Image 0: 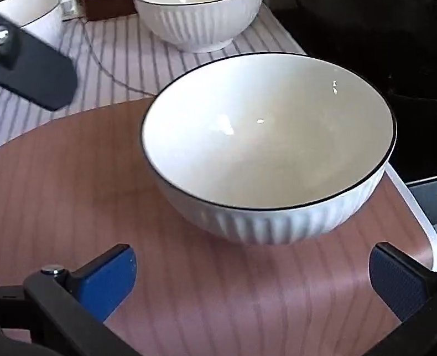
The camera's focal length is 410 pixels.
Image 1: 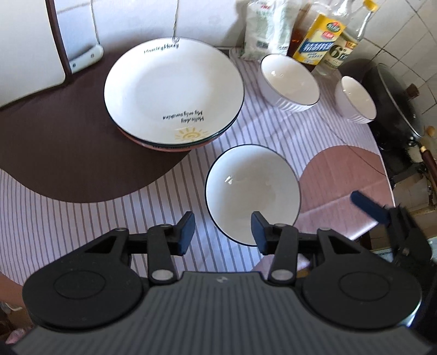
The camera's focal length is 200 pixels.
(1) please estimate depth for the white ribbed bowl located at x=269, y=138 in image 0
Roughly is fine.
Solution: 0.23m
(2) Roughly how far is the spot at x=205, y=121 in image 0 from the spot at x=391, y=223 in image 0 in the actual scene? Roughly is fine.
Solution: 0.12m
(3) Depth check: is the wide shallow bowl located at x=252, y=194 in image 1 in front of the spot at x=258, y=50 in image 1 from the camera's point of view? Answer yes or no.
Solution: yes
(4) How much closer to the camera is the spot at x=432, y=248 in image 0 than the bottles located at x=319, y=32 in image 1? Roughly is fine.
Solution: 0.10m
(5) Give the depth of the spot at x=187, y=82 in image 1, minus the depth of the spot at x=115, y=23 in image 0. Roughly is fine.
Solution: -0.14m
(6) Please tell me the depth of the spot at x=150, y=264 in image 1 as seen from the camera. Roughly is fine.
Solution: 0.06m
